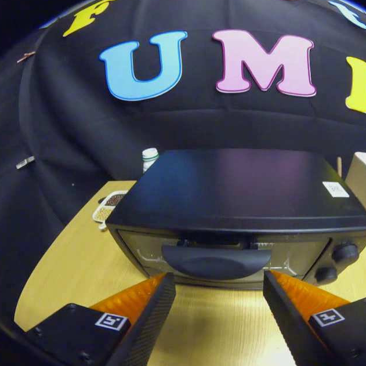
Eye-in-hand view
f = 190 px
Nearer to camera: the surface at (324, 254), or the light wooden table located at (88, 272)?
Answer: The surface at (324, 254)
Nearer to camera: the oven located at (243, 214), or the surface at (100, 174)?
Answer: The oven located at (243, 214)
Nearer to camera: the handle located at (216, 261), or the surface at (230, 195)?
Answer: The handle located at (216, 261)
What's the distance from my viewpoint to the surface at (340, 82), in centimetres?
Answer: 45.4 cm
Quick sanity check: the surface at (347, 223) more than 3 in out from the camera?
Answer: Yep
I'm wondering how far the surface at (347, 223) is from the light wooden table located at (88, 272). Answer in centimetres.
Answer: 47.2 cm
